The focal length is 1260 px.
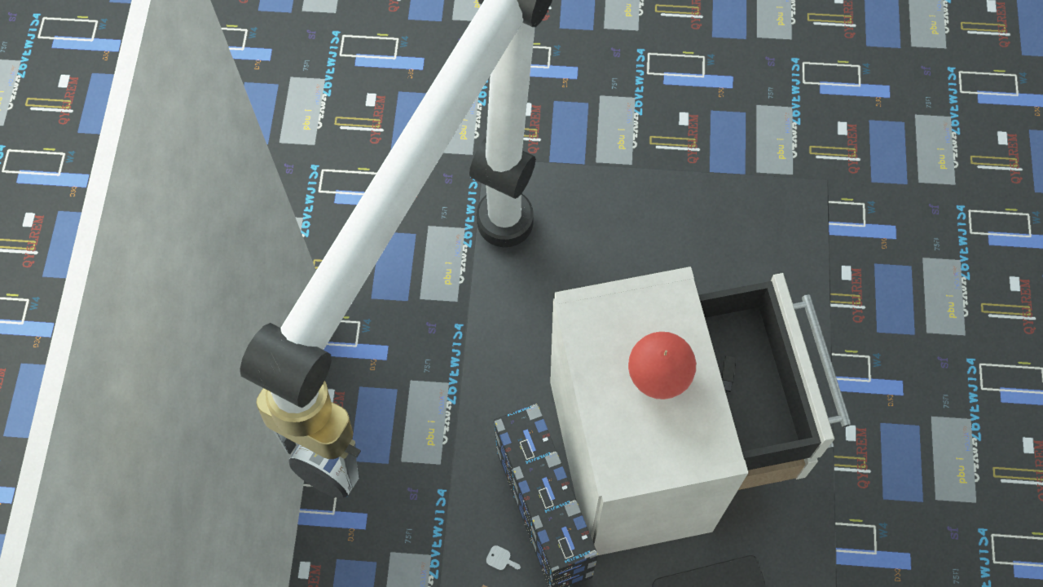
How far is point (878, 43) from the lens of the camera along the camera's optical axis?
9.077 feet

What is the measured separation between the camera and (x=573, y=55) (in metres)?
2.761

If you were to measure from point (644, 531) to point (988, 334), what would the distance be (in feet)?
3.996

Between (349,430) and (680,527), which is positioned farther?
(680,527)

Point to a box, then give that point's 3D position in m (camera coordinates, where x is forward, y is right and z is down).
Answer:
(544, 498), at (1.537, 0.028, 0.251)

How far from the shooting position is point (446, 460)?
2408mm

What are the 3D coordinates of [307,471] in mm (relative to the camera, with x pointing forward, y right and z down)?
(1534, -261, 217)

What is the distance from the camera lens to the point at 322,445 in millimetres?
1376

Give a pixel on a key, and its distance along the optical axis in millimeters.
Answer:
(500, 558), 1665 millimeters

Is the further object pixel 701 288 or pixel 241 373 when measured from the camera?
pixel 701 288

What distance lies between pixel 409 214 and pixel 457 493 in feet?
3.348

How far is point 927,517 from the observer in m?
2.357

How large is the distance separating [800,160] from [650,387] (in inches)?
55.09

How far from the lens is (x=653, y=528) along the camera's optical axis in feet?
5.180

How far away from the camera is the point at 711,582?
164.5 cm

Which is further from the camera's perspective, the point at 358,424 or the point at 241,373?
the point at 358,424

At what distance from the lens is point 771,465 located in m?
1.498

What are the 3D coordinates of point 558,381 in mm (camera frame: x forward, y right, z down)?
(1626, 48, 113)

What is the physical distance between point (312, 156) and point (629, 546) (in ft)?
4.352
